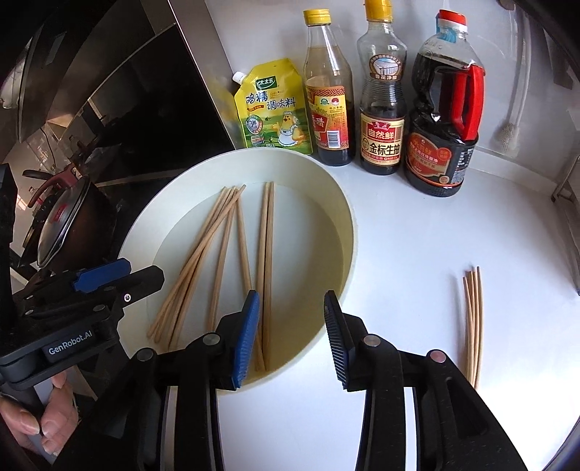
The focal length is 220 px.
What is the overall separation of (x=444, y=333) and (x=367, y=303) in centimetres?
9.7

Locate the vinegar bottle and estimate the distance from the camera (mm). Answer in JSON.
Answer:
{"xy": [329, 104], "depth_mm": 244}

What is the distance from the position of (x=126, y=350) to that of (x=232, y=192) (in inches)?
9.81

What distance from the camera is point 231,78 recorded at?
0.969ft

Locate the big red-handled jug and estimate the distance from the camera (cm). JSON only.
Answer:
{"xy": [444, 120], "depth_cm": 18.6}

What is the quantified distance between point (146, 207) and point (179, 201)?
54 millimetres

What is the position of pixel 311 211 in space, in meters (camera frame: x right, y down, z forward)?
(0.024, -0.043, 0.269)

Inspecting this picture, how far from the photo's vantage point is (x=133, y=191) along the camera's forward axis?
1.573 ft

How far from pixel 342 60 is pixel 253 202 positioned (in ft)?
0.749

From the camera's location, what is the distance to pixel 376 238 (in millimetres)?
260

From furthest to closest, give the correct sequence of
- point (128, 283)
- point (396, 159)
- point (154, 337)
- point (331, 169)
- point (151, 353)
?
1. point (331, 169)
2. point (396, 159)
3. point (154, 337)
4. point (128, 283)
5. point (151, 353)

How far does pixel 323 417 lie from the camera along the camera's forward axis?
0.551 feet

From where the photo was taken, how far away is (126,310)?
8.20 inches

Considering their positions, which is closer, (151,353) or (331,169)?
(151,353)

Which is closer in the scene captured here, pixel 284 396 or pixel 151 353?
pixel 151 353

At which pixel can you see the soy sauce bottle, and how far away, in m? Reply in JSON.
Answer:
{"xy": [381, 108], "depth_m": 0.223}

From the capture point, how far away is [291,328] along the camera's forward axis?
0.664ft

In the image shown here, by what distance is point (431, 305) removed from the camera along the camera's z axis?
202mm

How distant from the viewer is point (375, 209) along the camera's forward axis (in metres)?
0.282

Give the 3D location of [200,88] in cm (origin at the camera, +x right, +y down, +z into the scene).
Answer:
(-13.7, -23.8, 25.2)
